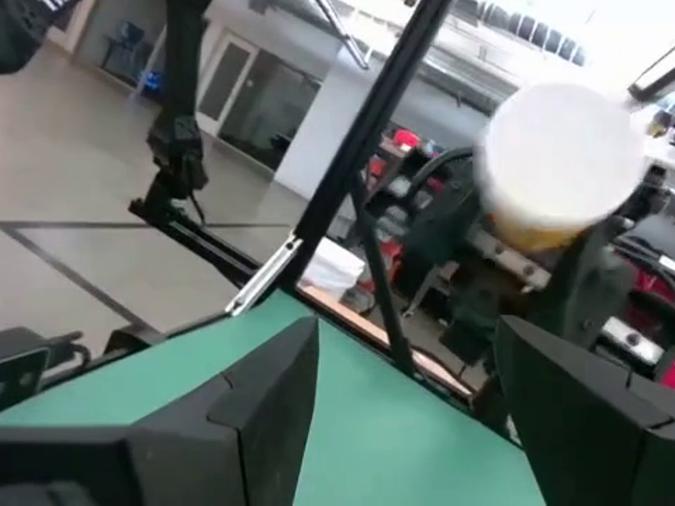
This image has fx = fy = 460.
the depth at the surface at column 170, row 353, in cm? about 43.3 cm
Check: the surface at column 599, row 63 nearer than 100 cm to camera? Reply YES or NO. NO
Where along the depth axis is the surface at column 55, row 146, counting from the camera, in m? about 3.405 m
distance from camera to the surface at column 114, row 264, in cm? about 236.2 cm
